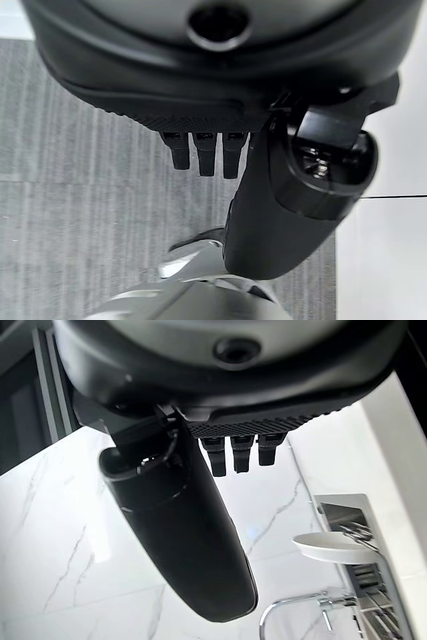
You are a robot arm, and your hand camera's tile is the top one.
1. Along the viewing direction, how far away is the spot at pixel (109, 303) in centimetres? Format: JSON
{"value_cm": 11.8}
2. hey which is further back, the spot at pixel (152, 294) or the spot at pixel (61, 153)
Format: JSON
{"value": "spot at pixel (61, 153)"}
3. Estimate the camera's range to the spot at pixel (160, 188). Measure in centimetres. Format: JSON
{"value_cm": 56.3}
